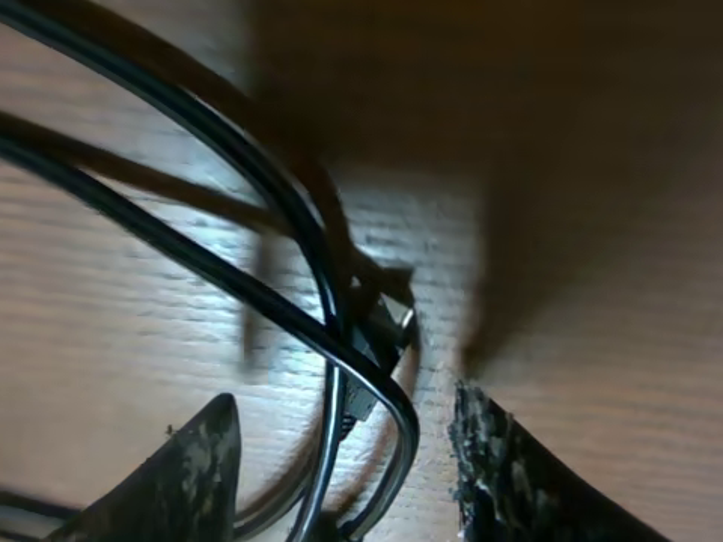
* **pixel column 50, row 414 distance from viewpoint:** 115 millimetres
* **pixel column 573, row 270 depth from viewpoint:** 87 millimetres
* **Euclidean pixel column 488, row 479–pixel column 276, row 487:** 61 millimetres
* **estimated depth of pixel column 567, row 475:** 69 millimetres
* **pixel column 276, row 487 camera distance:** 126 millimetres
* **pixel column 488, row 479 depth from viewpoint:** 90 millimetres
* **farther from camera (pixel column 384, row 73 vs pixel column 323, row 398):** Pixel column 323, row 398
